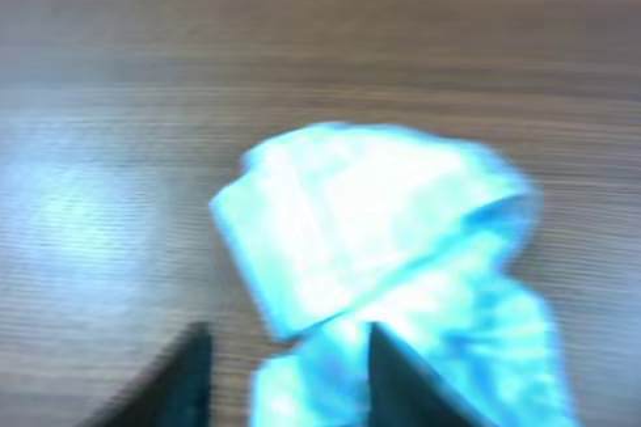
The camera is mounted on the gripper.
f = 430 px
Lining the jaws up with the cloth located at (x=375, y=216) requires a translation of twenty-nine millimetres right and zero millimetres up.
